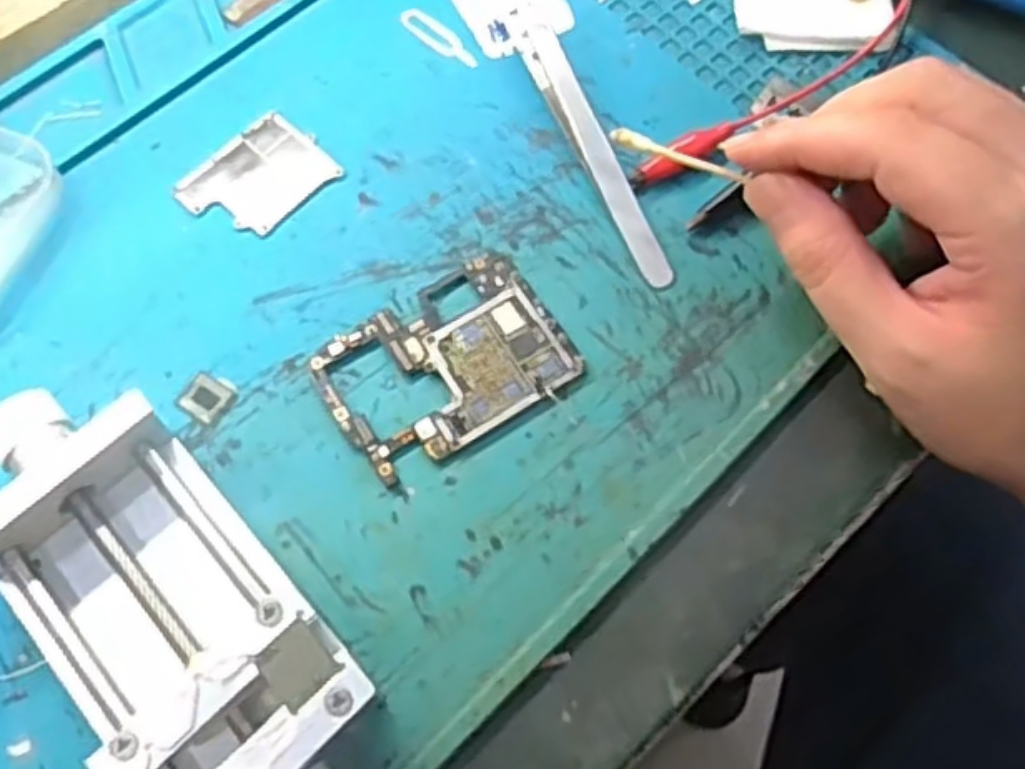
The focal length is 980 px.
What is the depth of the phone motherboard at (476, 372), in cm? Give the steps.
Edge pixels: (338, 429), (548, 311)
Physical span ≈ 7.0 cm
Apparent span = √((548 − 338)² + (429 − 311)²) = 241 px
Depth = focal length × physical span / apparent span = 980 × 7.0 / 241 = 28.5 cm
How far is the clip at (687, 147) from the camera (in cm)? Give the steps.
Edge pixels: (634, 169), (726, 140)
Physical span ≈ 3.1 cm
Apparent span = √((726 − 634)² + (169 − 140)²) = 96 px
Depth = focal length × physical span / apparent span = 980 × 3.1 / 96 = 31.6 cm
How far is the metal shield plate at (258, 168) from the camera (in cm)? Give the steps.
Edge pixels: (196, 215), (304, 132)
Physical span ≈ 4.4 cm
Apparent span = √((304 − 196)² + (215 − 132)²) = 136 px
Depth = focal length × physical span / apparent span = 980 × 4.4 / 136 = 31.7 cm
